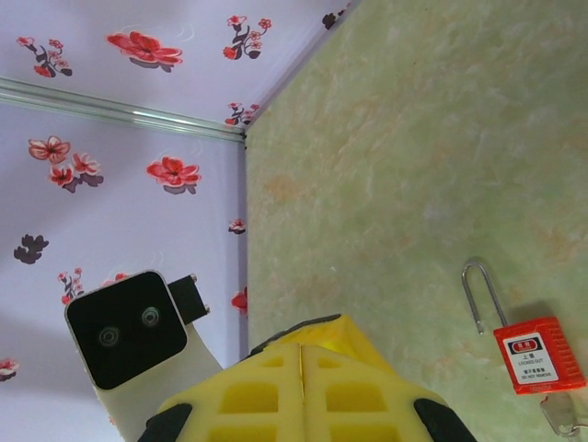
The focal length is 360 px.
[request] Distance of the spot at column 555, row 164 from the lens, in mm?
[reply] 255mm from the camera.
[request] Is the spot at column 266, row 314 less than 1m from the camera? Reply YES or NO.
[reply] YES
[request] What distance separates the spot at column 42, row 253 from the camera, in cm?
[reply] Around 67.2cm.
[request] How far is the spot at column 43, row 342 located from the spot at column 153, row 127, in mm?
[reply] Best guess: 482mm.
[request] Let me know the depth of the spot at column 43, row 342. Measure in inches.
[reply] Roughly 25.4in from the viewpoint.
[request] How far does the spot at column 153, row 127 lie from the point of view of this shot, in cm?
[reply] Maybe 81.3cm.
